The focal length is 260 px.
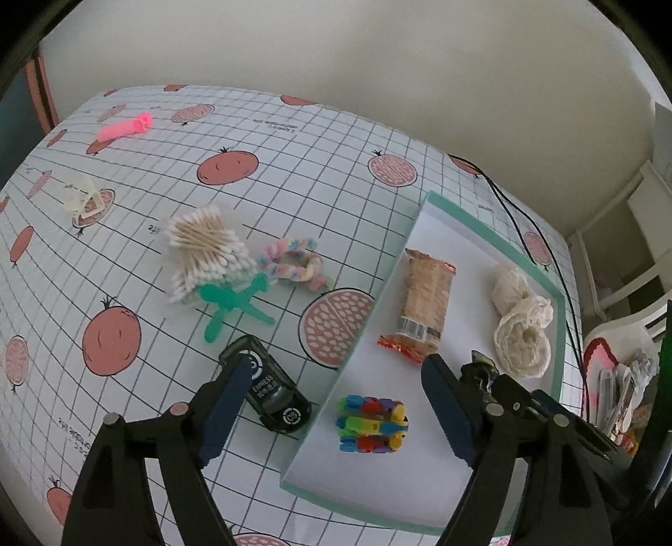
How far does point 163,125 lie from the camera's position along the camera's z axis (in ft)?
0.90

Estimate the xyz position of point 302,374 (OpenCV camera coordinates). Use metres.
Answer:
(-0.025, 0.064, 0.186)

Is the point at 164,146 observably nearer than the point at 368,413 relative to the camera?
No

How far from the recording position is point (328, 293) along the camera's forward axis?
0.22 m

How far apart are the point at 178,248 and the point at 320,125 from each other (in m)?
0.29

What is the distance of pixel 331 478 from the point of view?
0.15 m

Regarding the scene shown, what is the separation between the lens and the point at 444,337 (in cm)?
20.9

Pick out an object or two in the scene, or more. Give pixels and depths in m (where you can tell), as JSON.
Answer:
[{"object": "teal-rimmed white tray", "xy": [466, 319], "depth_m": 0.220}, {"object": "multicoloured block toy", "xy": [372, 424], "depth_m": 0.141}, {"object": "cream lace cloth", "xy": [523, 336]}, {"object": "black toy car", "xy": [269, 391], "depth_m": 0.146}, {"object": "snack pack", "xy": [426, 305], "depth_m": 0.193}, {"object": "cream clip", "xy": [84, 198]}]

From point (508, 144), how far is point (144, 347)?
0.58 metres

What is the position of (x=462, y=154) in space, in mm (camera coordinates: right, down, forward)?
(236, -248, 389)

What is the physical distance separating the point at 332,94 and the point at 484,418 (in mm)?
497

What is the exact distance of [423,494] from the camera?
0.480 feet

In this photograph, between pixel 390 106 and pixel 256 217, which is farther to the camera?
pixel 390 106

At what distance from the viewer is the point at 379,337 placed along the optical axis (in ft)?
0.63

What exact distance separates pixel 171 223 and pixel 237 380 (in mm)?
163

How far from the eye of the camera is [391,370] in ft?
0.62

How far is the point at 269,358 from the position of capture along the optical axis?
15.9 cm

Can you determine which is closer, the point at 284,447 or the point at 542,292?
the point at 284,447
